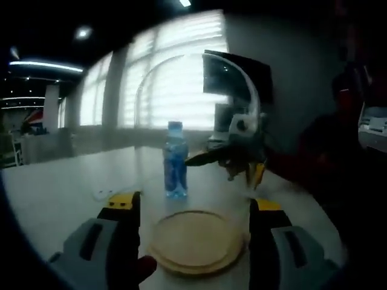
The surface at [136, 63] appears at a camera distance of 172.5 cm.
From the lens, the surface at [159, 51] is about 156.7 cm away.
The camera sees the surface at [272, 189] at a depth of 37.3 cm.
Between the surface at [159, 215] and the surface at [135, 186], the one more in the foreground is the surface at [159, 215].
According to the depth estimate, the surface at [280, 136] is 108.7 cm from the camera.
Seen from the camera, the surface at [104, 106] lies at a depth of 208.4 cm.
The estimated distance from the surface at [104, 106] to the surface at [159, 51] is 159.4 cm.
